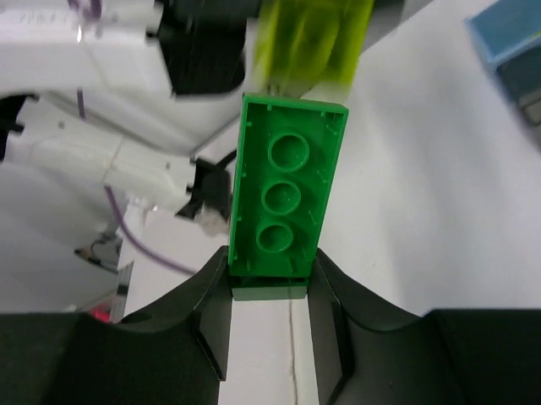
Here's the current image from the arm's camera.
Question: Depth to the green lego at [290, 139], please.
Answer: Approx. 11.0 cm.

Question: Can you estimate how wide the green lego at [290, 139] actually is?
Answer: Approx. 3.2 cm.

